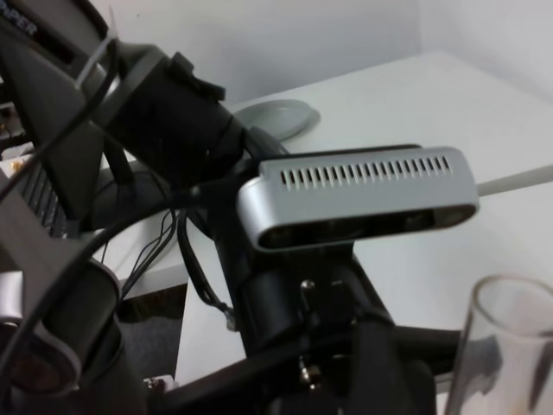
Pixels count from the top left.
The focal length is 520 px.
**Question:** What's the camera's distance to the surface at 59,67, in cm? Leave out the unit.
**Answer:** 28.1

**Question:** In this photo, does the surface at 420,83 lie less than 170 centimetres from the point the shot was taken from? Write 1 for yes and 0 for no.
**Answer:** 1

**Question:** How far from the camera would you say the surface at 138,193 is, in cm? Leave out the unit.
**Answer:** 90.1

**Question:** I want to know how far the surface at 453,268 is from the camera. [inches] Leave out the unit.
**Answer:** 22.7

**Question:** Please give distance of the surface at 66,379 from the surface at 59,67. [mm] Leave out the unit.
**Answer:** 219

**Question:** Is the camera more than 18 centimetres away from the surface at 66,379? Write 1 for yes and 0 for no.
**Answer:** 1

